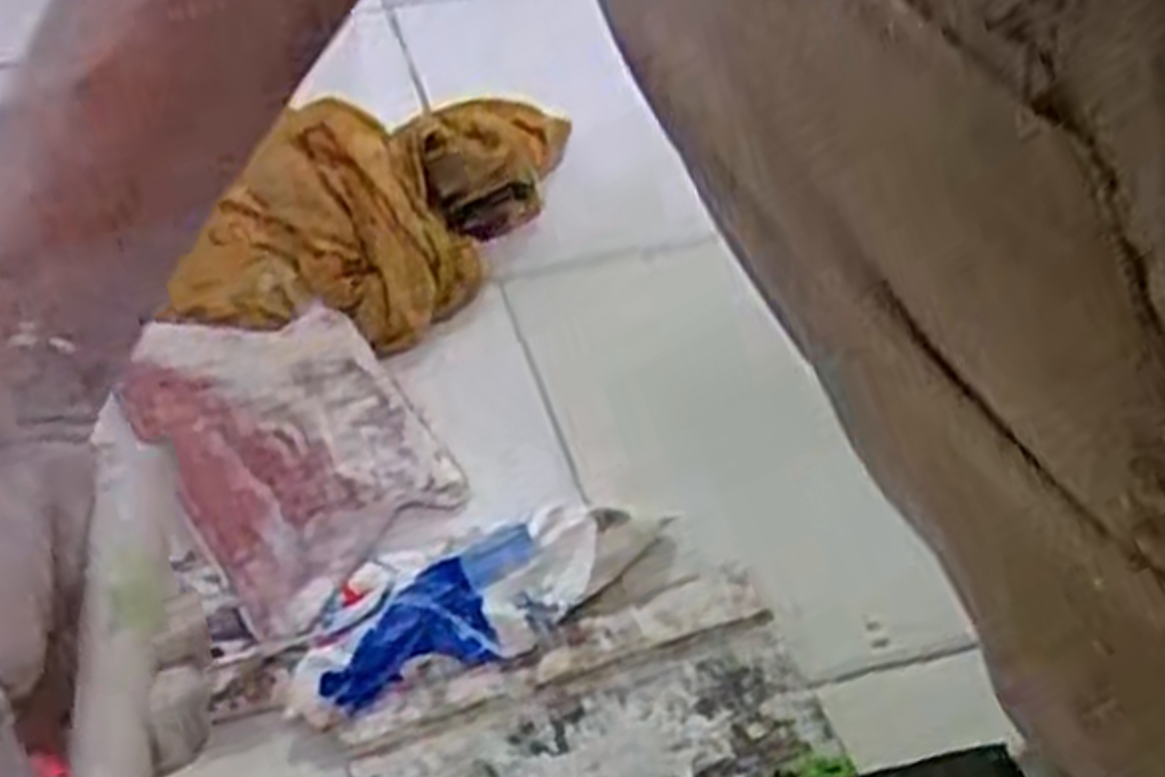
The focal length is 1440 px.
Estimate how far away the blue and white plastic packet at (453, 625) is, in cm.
62.6
